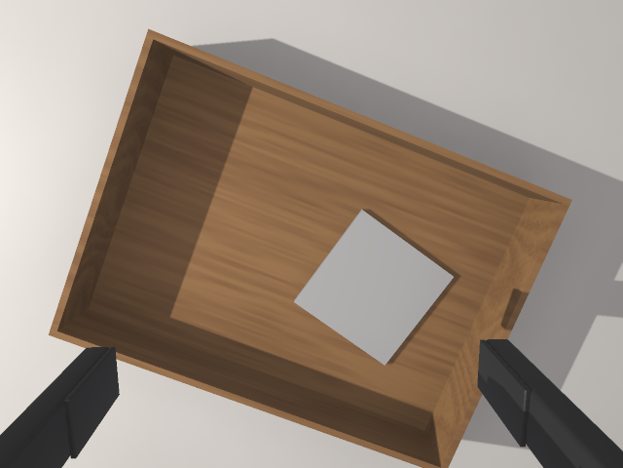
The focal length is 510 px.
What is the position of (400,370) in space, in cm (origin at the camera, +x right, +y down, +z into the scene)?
(4.3, 6.6, 24.6)

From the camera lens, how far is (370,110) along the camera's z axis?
0.230 metres

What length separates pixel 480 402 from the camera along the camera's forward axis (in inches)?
9.92

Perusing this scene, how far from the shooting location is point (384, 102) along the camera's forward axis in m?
0.229

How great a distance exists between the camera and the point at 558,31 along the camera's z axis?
226 millimetres

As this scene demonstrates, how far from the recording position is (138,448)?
25.3cm

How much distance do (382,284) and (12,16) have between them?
0.664ft

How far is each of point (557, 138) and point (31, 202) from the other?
244 mm

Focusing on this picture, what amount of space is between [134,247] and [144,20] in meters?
0.101

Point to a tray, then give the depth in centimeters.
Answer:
(259, 225), 23.4 centimeters

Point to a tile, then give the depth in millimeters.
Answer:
[373,288], 236 millimeters

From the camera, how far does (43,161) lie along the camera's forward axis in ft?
0.758

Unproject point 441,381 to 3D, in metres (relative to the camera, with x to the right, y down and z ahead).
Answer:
(0.063, 0.072, 0.247)

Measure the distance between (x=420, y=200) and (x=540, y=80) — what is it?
0.250 ft

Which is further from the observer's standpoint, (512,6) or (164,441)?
(164,441)

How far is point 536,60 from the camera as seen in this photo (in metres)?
0.228

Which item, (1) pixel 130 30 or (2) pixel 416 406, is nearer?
(1) pixel 130 30

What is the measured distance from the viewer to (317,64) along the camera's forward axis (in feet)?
0.743

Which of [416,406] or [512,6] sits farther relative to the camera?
[416,406]
